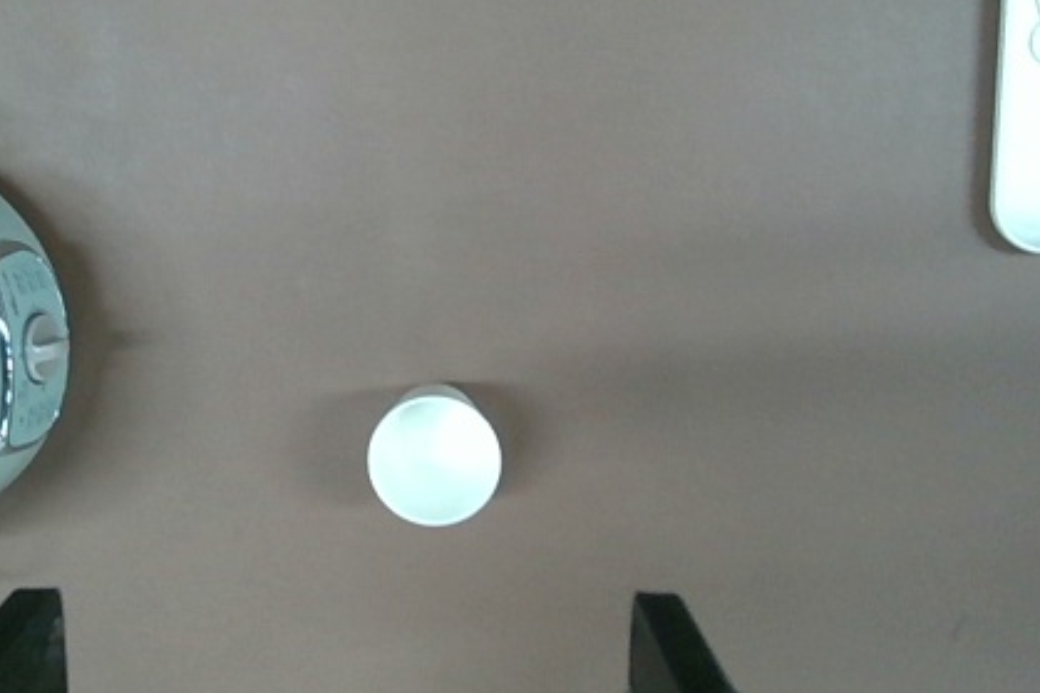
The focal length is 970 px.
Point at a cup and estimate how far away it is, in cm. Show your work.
Position in the image: (435, 455)
Edge pixels: (387, 412), (483, 508)
Apparent size = sqrt((483 - 387)^2 + (508 - 412)^2) = 136 px
Real size: about 7.8 cm
Distance from the camera = focal length * real size / apparent size = 970 * 7.8 / 136 = 55.6 cm
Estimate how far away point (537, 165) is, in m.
0.62
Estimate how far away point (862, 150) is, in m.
0.61
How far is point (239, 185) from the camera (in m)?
0.63
